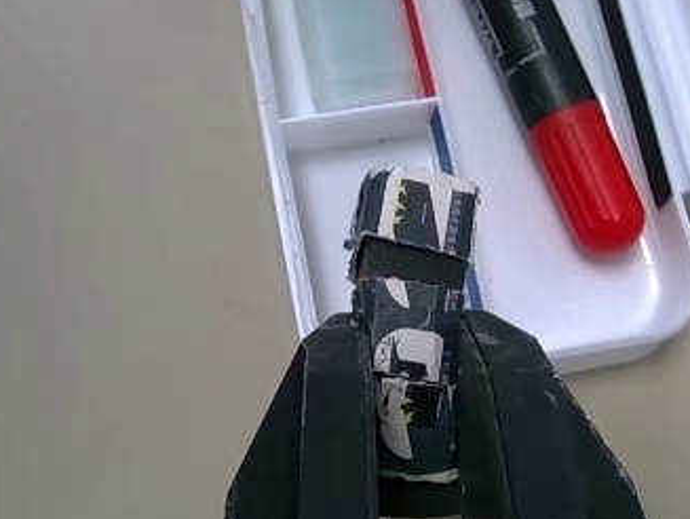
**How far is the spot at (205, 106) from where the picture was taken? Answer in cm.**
19.8 centimeters.

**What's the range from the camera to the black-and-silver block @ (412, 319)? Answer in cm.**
11.3 centimeters.

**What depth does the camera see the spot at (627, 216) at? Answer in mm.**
178 millimeters.

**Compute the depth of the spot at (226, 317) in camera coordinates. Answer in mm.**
183 millimeters.

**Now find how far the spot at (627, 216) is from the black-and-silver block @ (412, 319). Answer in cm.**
8.4 centimeters.

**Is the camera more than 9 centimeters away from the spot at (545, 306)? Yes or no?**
Yes.

